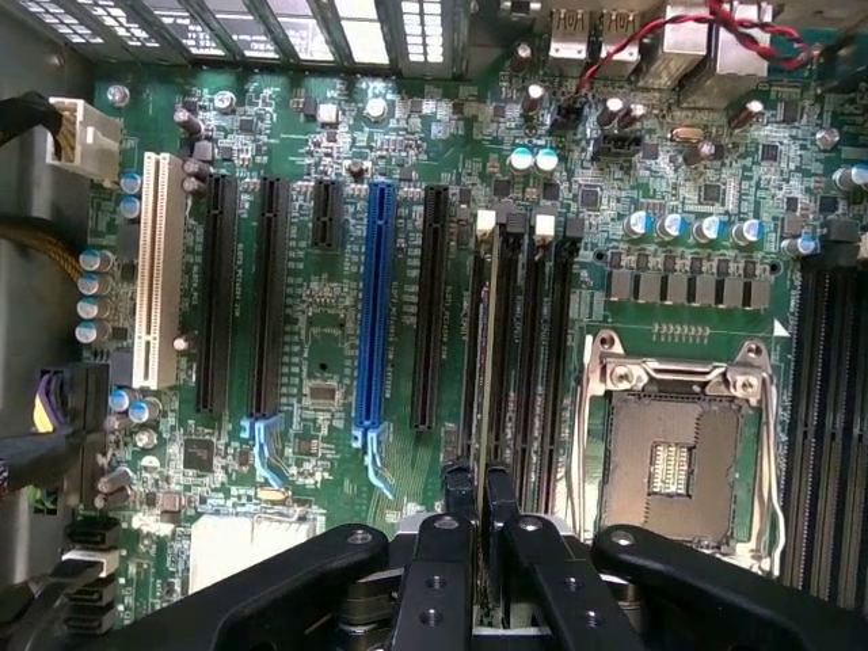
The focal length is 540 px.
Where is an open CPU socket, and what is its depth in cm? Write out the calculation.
Location: (672, 461)
Edges: (572, 444), (773, 457)
Size in pixels = sqrt((773 - 572)^2 + (457 - 444)^2) = 201 px
True size ≈ 7.7 cm
Distance = focal length * true size / size in pixels = 540 * 7.7 / 201 = 20.7 cm
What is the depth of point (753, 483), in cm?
20.2
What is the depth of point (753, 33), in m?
0.169
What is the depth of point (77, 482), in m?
0.193
